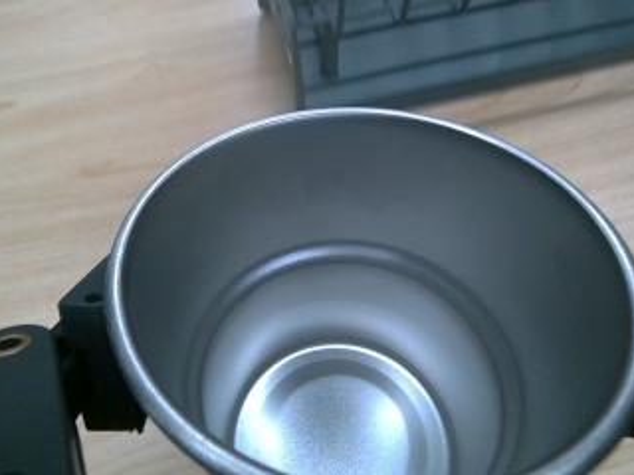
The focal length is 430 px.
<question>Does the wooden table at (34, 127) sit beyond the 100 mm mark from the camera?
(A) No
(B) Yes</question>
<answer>B</answer>
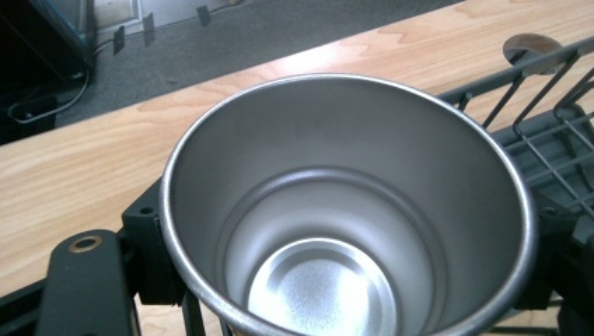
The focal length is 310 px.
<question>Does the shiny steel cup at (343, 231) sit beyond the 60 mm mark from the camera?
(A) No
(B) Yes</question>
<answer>B</answer>
